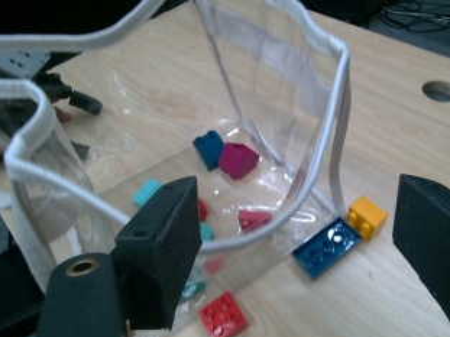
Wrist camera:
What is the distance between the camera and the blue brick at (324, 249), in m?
0.298 m.
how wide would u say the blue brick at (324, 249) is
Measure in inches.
1.3 in.
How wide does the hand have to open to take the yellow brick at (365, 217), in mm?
33 mm.
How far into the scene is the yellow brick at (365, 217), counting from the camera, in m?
0.293 m.
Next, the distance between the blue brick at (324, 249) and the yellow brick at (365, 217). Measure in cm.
4.8 cm.
